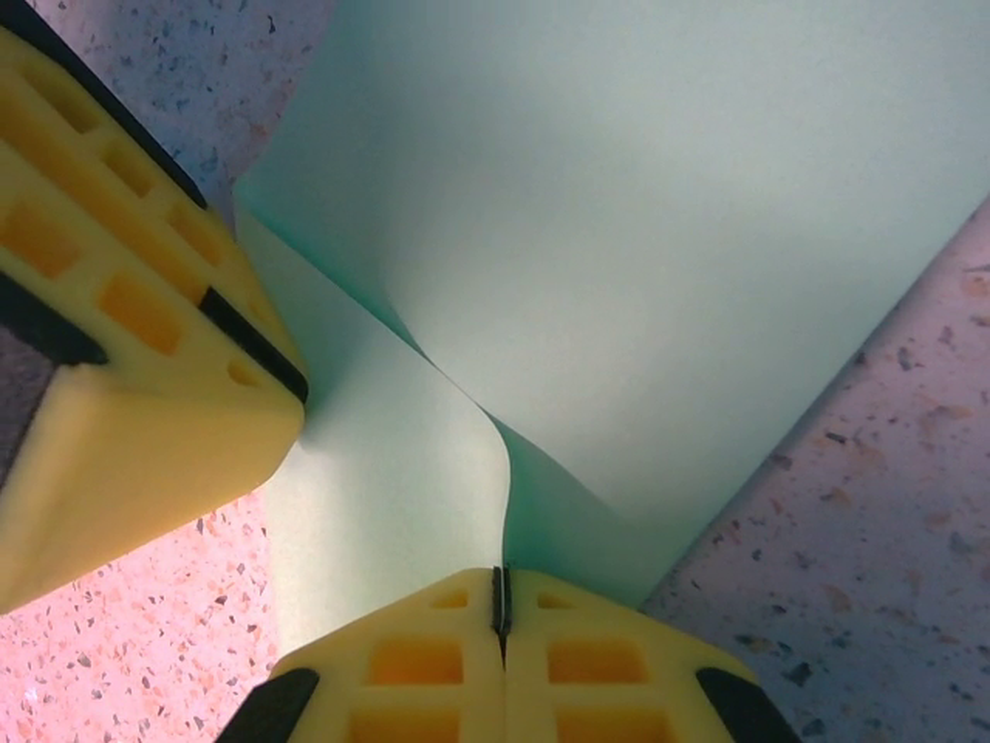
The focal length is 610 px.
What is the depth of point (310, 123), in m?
0.107
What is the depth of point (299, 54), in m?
0.107
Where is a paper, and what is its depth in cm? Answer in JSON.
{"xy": [665, 202], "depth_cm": 8.3}
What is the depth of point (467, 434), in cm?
9.7
